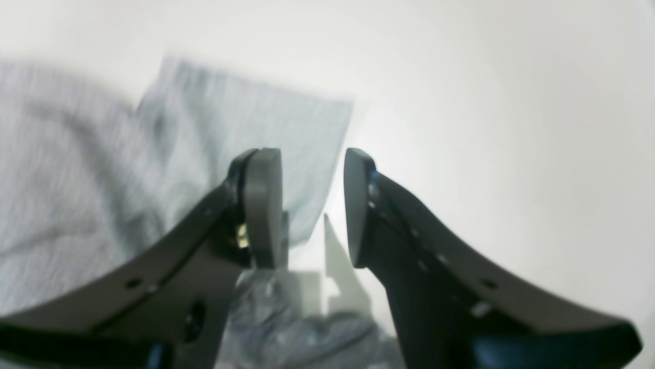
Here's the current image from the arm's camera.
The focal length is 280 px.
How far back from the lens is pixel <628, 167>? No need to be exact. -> ~22 cm
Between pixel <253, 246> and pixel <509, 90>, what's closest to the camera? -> pixel <253, 246>
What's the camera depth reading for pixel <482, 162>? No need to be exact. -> ~22 cm
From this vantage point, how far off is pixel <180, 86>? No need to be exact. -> ~23 cm
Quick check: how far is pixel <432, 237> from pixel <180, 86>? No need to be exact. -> ~23 cm
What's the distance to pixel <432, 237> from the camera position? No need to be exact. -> ~7 cm
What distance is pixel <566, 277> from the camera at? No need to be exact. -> ~20 cm
